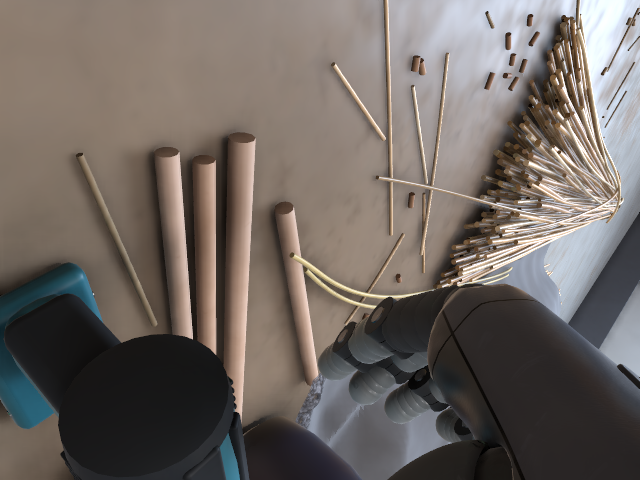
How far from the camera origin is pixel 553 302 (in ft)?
3.779

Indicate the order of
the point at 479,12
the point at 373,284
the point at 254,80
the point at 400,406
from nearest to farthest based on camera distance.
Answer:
the point at 400,406 < the point at 254,80 < the point at 479,12 < the point at 373,284

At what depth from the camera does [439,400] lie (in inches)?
8.01

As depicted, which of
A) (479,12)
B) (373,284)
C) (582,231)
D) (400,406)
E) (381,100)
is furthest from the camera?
(582,231)

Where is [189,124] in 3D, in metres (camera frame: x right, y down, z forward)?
(-0.069, -0.061, 0.280)

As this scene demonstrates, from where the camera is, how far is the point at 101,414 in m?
0.164

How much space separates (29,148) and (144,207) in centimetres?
6.9

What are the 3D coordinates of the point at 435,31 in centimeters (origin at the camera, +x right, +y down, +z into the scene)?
(9.3, -16.7, 42.7)

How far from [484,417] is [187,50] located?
0.224 metres

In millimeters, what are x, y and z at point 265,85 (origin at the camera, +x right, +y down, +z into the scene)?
(-32, -90, 309)

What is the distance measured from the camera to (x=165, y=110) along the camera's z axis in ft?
0.867

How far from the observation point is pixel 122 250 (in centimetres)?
27.8

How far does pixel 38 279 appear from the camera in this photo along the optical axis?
9.63 inches

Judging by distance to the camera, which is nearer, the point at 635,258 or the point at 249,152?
the point at 249,152

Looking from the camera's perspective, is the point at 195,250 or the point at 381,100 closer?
the point at 195,250

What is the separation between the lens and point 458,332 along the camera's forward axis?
0.401 feet

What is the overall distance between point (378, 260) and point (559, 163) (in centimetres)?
35.8

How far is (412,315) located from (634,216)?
293.0 cm

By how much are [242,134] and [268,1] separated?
0.072 metres

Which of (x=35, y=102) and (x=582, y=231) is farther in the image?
(x=582, y=231)

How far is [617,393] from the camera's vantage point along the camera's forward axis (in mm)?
89

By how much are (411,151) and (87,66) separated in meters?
0.320

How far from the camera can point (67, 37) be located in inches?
8.41
